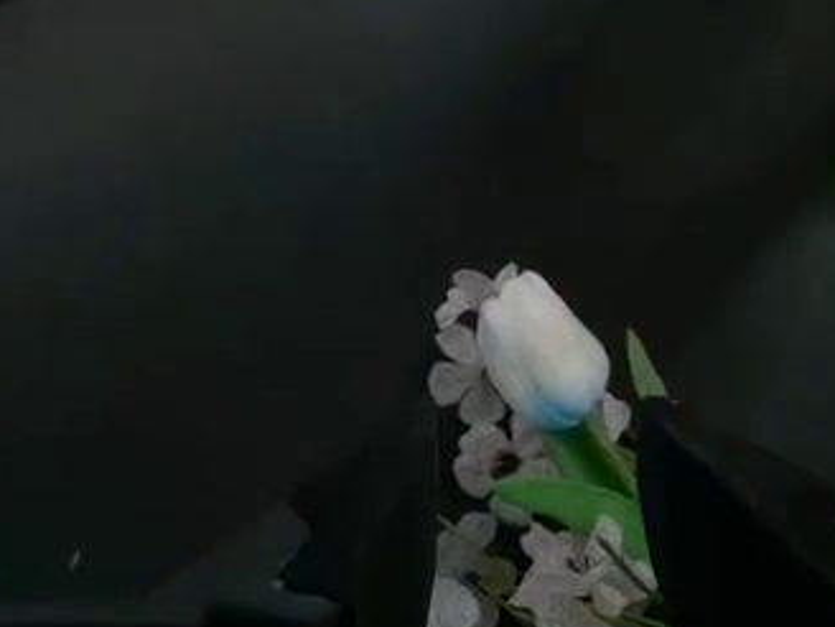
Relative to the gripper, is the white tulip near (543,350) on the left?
No.

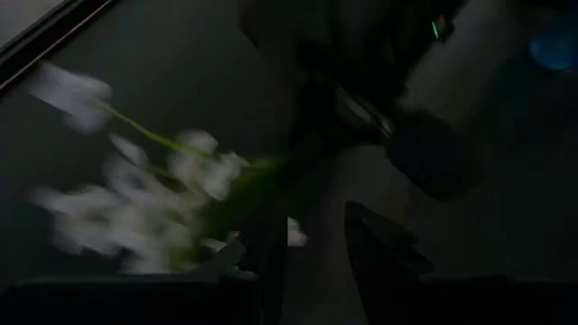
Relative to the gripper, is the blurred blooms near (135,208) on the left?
Yes.

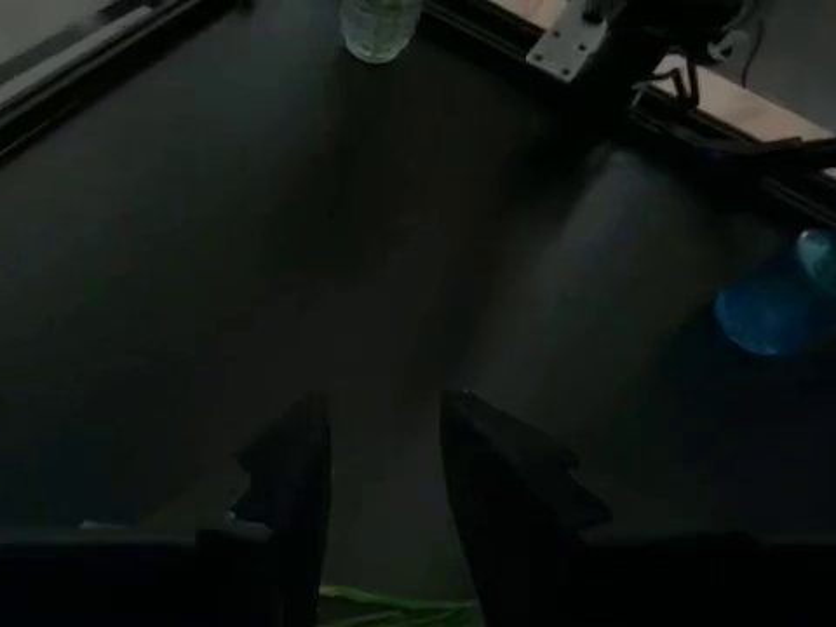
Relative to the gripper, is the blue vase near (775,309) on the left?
No.

